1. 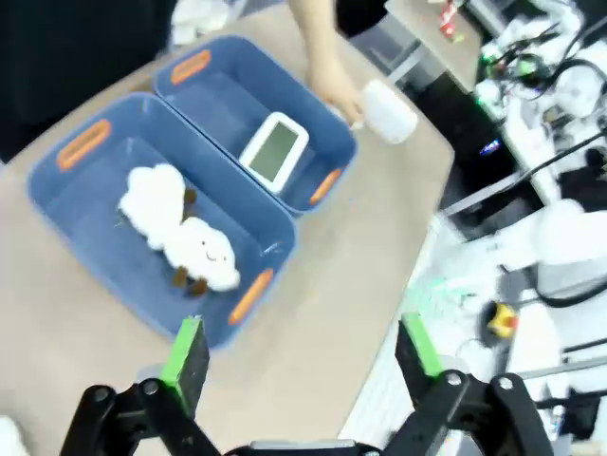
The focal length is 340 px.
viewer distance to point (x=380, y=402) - 26.4 inches
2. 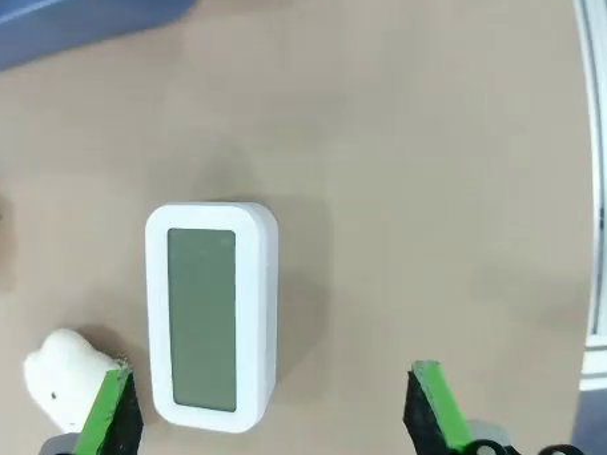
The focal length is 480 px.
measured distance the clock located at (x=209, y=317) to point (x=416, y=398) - 6.2 inches
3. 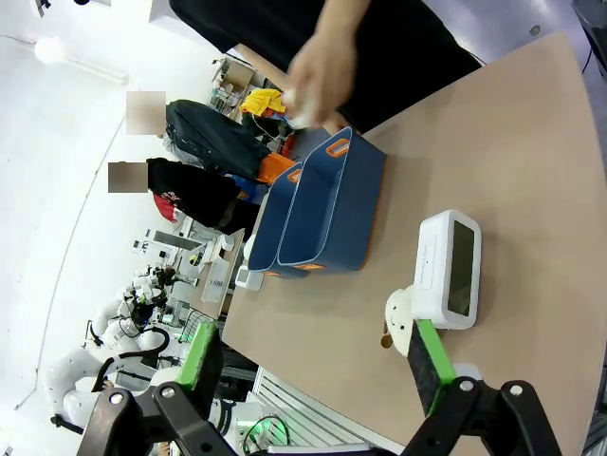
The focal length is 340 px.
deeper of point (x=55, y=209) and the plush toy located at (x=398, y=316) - point (x=55, y=209)
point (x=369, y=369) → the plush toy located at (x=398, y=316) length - 5.1 inches
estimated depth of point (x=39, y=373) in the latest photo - 147.4 inches
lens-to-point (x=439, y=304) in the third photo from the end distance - 33.7 inches
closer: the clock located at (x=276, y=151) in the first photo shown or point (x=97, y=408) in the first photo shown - point (x=97, y=408) in the first photo shown
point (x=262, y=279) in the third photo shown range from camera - 41.7 inches
